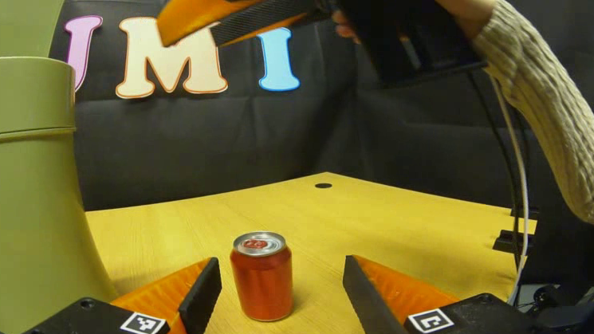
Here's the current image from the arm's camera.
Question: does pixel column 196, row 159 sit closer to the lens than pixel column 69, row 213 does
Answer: no

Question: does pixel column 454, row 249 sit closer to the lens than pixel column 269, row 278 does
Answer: no

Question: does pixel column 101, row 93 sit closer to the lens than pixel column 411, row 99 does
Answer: yes

